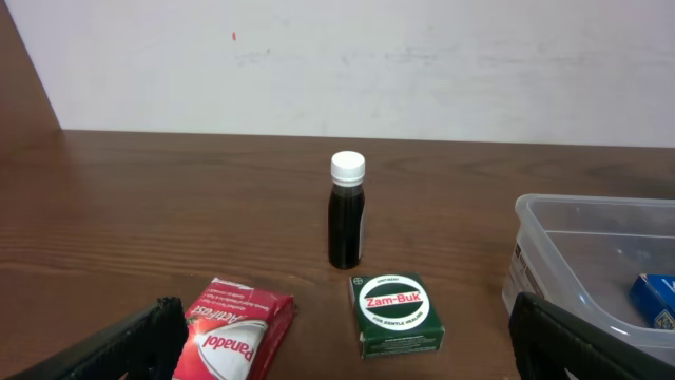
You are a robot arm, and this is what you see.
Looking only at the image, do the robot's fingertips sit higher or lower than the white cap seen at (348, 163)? lower
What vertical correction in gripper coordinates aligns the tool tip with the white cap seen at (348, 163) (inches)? down 1.3 inches
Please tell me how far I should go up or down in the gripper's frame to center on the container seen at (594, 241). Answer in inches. down 3.6 inches
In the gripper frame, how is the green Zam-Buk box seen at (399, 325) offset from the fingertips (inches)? right 1.8 inches, down 5.2 inches and forward 4.6 inches
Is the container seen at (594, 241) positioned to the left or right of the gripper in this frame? right
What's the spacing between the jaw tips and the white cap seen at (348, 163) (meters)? approximately 0.203 meters
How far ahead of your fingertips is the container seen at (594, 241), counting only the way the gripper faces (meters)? approximately 0.168 meters
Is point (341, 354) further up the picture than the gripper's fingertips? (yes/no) no
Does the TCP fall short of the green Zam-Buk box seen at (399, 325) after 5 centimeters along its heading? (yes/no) yes
